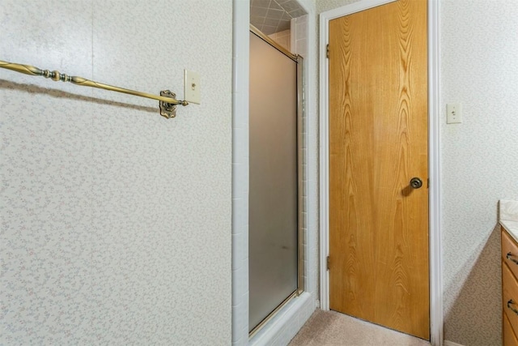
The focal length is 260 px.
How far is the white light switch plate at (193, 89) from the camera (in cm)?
91.0
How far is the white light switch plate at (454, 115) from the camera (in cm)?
140.6
